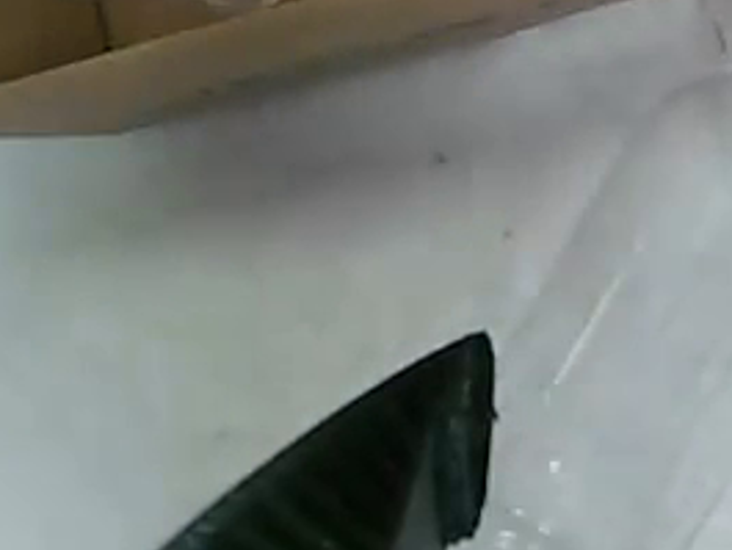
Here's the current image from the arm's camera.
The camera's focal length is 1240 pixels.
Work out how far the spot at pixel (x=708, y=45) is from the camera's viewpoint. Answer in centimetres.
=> approximately 20.4 centimeters
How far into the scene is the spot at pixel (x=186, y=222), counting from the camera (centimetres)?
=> approximately 25.4 centimeters
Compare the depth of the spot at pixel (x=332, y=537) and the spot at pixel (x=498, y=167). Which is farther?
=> the spot at pixel (x=498, y=167)
